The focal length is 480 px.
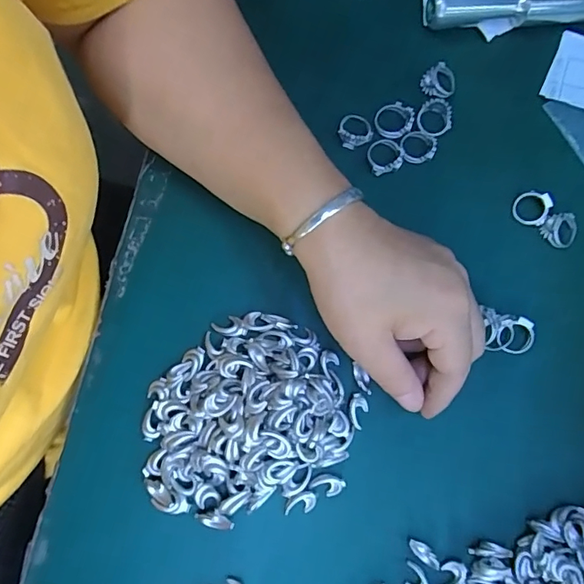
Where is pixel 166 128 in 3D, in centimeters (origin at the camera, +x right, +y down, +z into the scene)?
(-6.8, -8.9, 25.9)

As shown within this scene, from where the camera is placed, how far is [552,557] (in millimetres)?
262

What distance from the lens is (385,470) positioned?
0.917ft

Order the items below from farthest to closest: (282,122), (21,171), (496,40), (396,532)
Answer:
(496,40) > (396,532) > (282,122) > (21,171)

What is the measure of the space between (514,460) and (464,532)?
0.051 metres

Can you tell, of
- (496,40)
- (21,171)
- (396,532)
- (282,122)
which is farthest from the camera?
(496,40)

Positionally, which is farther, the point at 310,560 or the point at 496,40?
the point at 496,40

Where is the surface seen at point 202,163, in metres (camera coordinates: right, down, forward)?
(-0.048, -0.070, 0.260)

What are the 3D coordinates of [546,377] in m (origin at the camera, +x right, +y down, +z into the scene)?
(0.152, 0.051, 0.290)

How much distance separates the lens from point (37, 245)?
19.0cm

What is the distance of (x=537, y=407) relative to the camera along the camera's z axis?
290mm

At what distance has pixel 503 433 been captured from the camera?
0.289m

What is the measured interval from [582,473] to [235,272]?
0.235 m

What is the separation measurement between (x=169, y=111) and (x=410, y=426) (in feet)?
0.729

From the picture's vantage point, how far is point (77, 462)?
27.1 centimetres

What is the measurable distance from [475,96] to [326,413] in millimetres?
226

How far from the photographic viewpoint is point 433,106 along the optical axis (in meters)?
0.305

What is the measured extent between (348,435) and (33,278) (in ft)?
0.590

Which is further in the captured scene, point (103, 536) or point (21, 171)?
point (103, 536)

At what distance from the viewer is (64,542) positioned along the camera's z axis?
0.858 feet

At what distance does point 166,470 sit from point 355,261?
15.5 cm

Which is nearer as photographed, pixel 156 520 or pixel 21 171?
pixel 21 171

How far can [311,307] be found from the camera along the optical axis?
28.5cm
